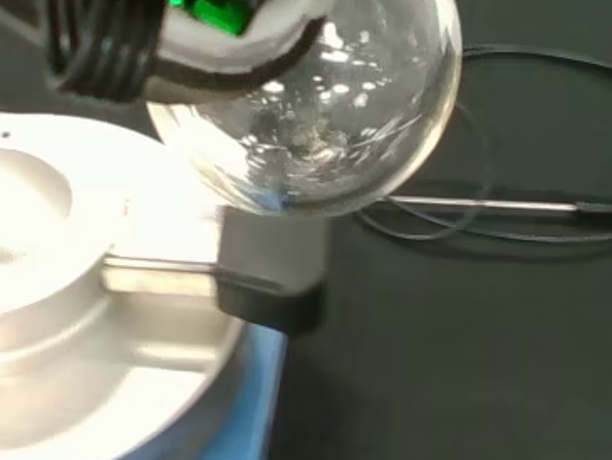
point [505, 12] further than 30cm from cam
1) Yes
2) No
1)
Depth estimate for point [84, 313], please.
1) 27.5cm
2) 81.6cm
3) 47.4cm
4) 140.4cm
1)
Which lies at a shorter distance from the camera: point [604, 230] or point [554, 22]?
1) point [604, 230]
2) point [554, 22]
1)
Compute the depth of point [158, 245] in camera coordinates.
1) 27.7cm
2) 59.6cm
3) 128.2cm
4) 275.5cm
1)
